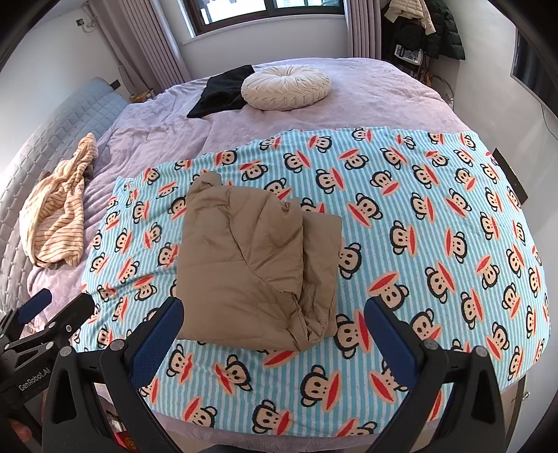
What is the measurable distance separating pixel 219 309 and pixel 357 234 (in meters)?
0.32

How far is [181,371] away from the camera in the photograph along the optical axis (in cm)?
35.1

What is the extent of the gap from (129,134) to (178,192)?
708 millimetres

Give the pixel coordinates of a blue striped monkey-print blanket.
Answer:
[418,225]

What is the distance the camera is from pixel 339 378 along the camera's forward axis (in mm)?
299

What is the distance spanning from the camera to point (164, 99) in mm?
1068

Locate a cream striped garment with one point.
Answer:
(59, 222)

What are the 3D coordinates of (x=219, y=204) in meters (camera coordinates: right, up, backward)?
(-0.107, 0.065, -0.412)

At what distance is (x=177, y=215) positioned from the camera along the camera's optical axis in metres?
0.57

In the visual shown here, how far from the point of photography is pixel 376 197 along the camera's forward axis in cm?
47.1

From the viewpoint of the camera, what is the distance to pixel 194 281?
0.34 metres

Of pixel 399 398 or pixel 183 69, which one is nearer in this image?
pixel 399 398

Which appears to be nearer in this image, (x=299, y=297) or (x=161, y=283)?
(x=299, y=297)

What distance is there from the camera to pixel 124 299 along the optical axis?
1.530 ft

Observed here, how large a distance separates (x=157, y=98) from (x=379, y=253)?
1562 millimetres

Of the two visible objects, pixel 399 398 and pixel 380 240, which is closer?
pixel 399 398

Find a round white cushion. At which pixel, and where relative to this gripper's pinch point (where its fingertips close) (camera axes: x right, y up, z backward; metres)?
(285, 87), offset (0.044, 0.587, -0.514)

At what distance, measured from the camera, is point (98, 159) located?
0.79 meters

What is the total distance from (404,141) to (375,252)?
0.41m

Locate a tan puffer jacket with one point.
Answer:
[251, 261]

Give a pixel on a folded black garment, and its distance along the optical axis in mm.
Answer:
(223, 90), 818 mm

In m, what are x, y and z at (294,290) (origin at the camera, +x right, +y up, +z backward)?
(0.032, -0.078, -0.311)
